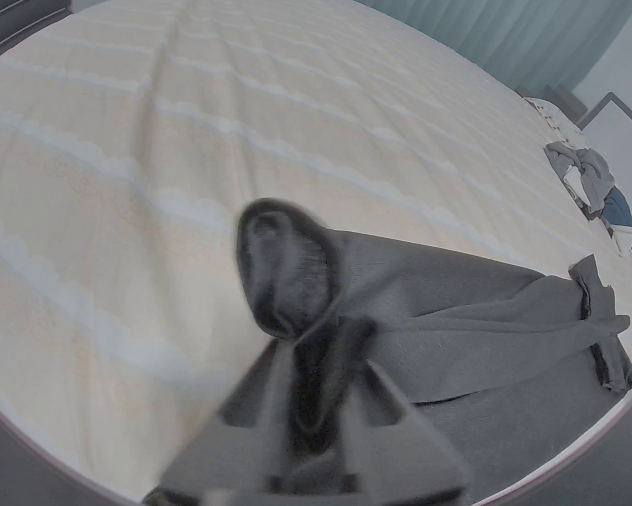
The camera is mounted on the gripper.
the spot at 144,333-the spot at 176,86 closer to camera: The spot at 144,333.
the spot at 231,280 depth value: 114 mm.
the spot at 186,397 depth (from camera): 87 mm.
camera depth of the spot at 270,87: 191 mm.
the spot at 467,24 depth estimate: 828 mm.
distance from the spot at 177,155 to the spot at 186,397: 139 mm.
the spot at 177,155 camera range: 134 mm.
